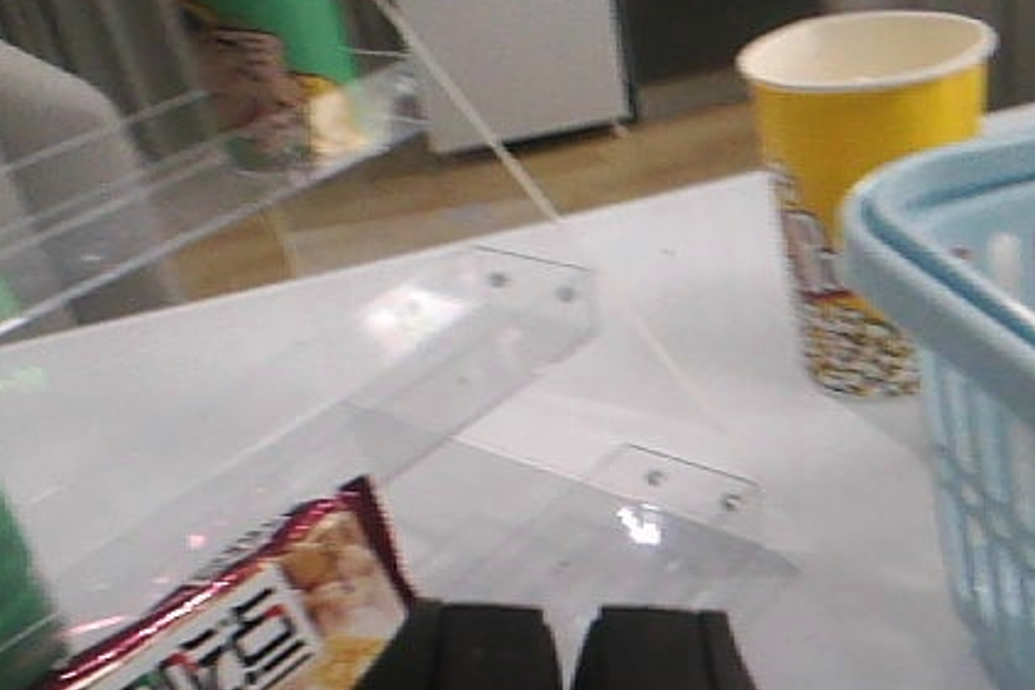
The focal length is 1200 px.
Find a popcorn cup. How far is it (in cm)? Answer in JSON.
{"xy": [860, 89], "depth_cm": 55.2}
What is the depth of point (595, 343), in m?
0.762
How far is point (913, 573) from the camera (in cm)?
52.5
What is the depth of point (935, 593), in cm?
51.2
